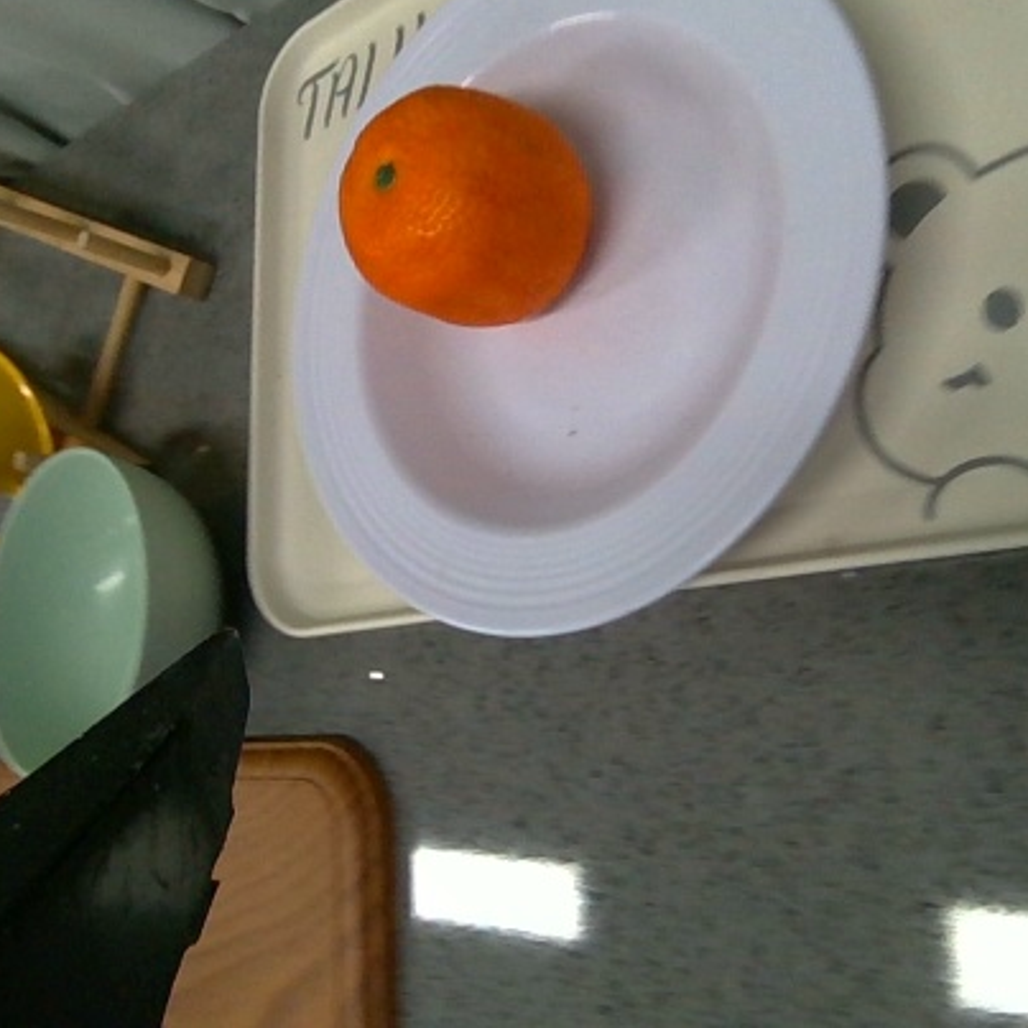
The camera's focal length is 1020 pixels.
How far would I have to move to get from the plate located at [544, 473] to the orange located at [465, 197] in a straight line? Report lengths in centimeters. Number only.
9.3

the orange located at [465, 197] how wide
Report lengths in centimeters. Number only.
7.7

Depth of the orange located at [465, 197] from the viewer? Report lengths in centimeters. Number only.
29.3

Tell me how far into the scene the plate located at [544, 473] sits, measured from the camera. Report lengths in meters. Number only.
0.332

